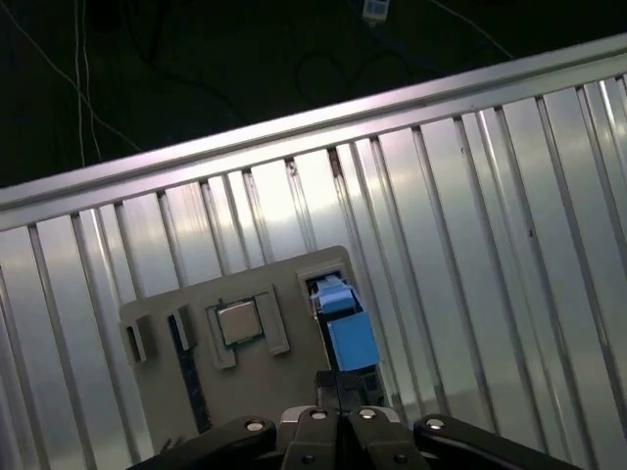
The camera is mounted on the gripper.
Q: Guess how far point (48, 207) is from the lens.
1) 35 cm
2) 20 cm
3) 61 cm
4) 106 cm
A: 1) 35 cm
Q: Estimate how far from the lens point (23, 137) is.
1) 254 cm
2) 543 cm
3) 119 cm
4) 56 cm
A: 3) 119 cm
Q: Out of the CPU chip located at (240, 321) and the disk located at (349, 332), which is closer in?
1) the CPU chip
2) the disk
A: 2) the disk
